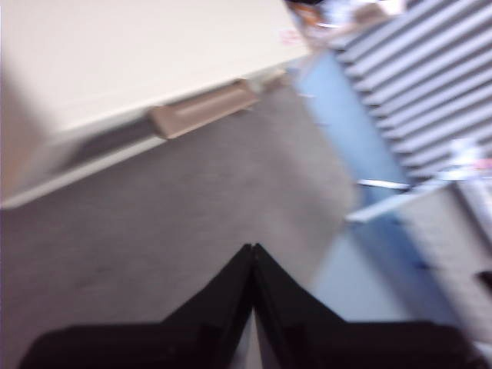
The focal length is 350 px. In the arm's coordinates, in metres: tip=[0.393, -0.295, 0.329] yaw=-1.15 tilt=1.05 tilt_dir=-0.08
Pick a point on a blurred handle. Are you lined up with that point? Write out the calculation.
Blurred handle: pixel (201, 111)
Going straight down, the gripper lands at: (46, 338)
Error right in the picture: about 0.036 m
Error up in the picture: about 0.167 m
Picture right, in the arm's axes = (cos(yaw), sin(yaw)) = (cos(-1.15), sin(-1.15)) = (0.408, -0.913)
Picture up, in the arm's axes = (-sin(yaw), cos(yaw)) = (0.913, 0.408)
Move = error right * picture right + error up * picture up = 0.036 * (0.408, -0.913) + 0.167 * (0.913, 0.408) = (0.167, 0.035) m
Goal = tip + move = (0.393, -0.295) + (0.167, 0.035) = (0.560, -0.260) m
Length of the move = sqrt(0.167^2 + 0.035^2) = 0.171 m
Lined up (within 0.02 m)? 0.171 >= 0.02, so no
